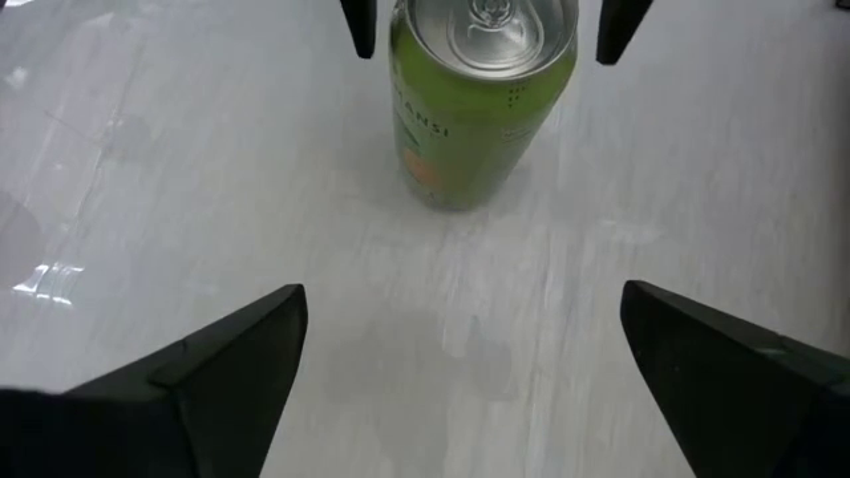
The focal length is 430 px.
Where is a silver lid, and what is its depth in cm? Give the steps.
Position in the image: (494, 39)
Opposite edges: (419, 39), (571, 39)
Size in the image = 571 − 419 = 152 px
True size ≈ 4.8 cm
Depth = focal length × true size ÷ size in the image = 430 × 4.8 ÷ 152 = 13.6 cm
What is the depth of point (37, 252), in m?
0.23
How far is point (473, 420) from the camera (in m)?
0.22
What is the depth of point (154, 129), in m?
0.25
